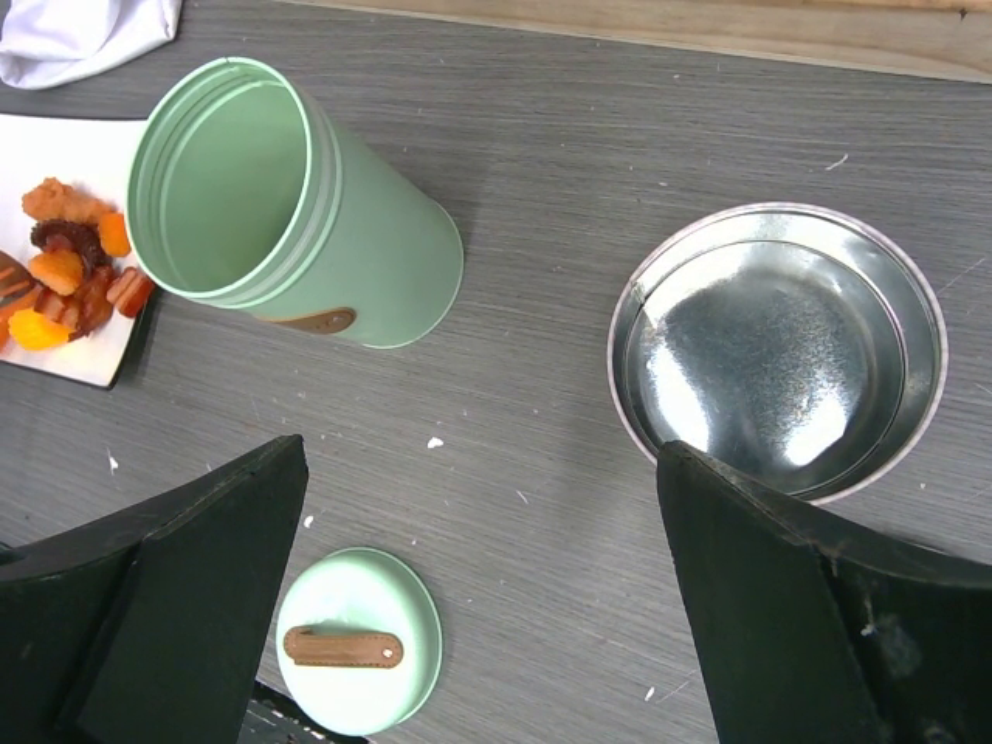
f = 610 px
The side-to-side move that centers the gripper on the food at (x=59, y=267) is 12.5 inches to the left.
The axial distance from the jaws to the food at (x=59, y=267) is 10.6 inches.
Only counting the approach direction, the metal bowl at (x=780, y=334) is forward of the fingertip plane by 5.3 inches.
To reach the metal bowl at (x=780, y=334), the hand has to go right.
